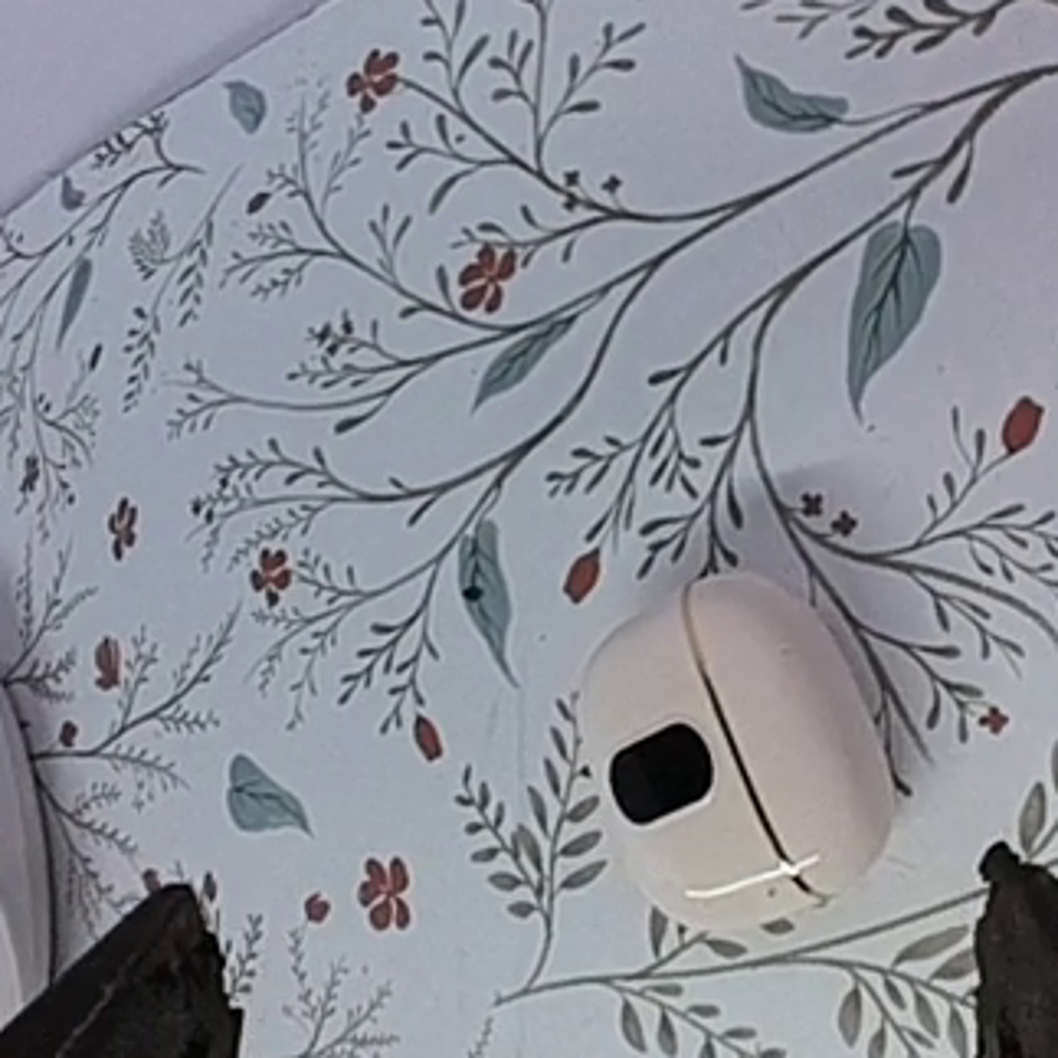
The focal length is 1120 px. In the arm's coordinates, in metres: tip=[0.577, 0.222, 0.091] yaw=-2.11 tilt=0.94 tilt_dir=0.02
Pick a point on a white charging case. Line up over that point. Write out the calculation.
White charging case: pixel (728, 735)
Going straight down, the gripper lands at: (886, 848)
Error right in the image ≈ -0.019 m
Error up in the image ≈ 0.018 m
Image right, in the arm's axes = (cos(yaw), sin(yaw)) = (cos(-2.11), sin(-2.11)) = (-0.513, -0.858)
Image up, in the arm's axes = (-sin(yaw), cos(yaw)) = (0.858, -0.513)
Move = error right × image right + error up × image up = -0.019 × (-0.513, -0.858) + 0.018 × (0.858, -0.513) = (0.025, 0.007) m
Goal = tip + move = (0.577, 0.222) + (0.025, 0.007) = (0.602, 0.229) m
Distance to move = √(0.025² + 0.007²) = 0.026 m
Lined up before the move (within 0.02 m)? 0.026 ≥ 0.02, so no
